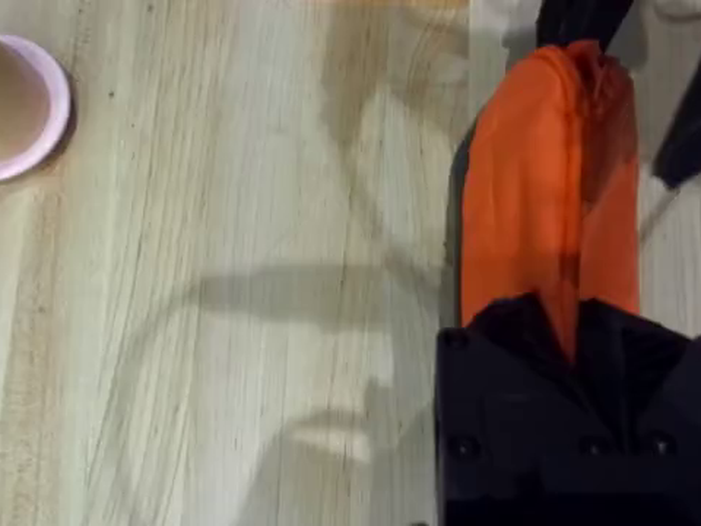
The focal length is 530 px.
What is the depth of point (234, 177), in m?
0.281
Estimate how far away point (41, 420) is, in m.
0.259
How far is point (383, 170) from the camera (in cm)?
28.5
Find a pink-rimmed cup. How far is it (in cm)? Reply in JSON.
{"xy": [6, 104], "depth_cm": 24.8}
